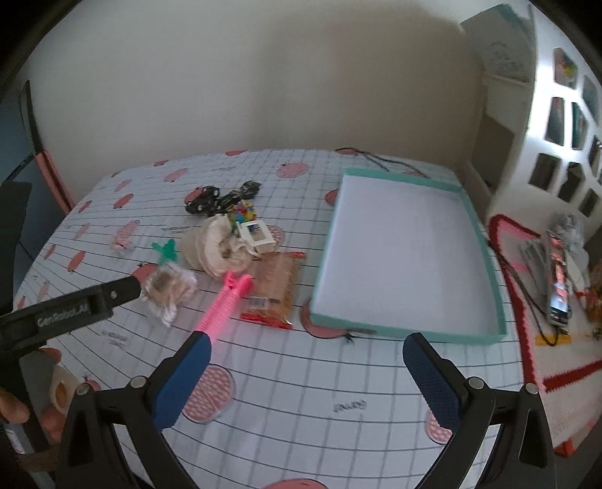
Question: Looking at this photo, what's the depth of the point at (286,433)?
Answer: 17.3cm

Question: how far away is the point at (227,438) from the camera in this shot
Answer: 16.9cm

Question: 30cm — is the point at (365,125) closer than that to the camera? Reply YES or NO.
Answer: NO

